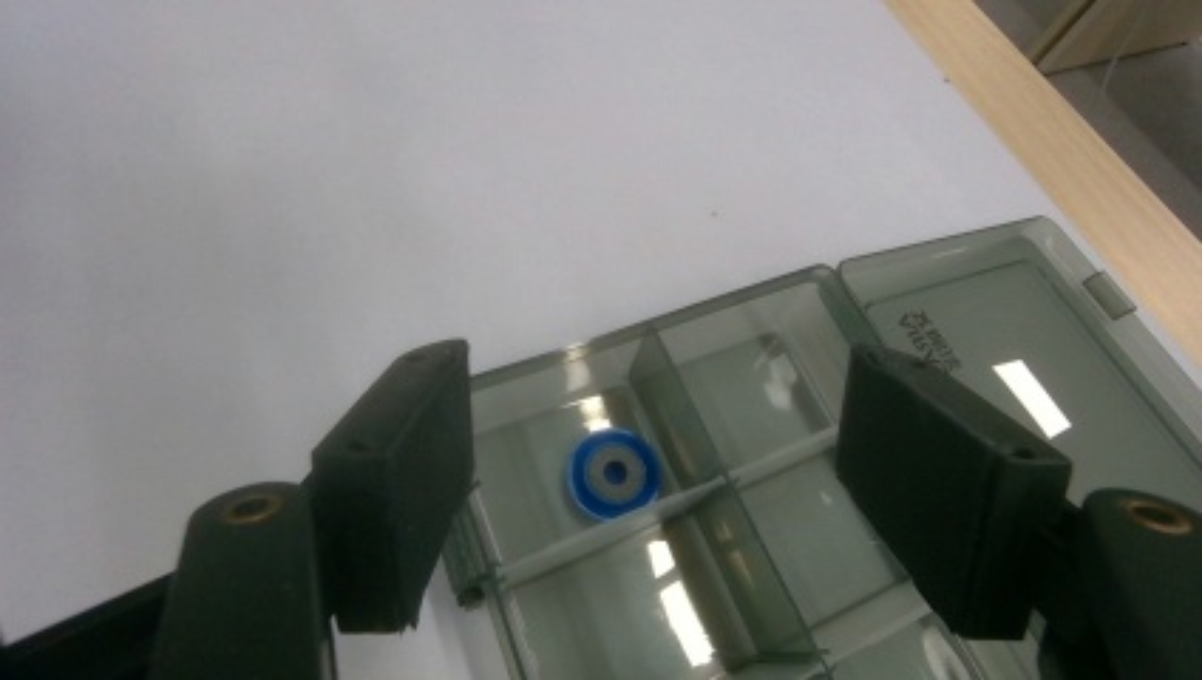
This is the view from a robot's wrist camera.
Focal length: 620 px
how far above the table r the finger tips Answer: 94 mm.
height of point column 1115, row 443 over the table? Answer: 0 mm.
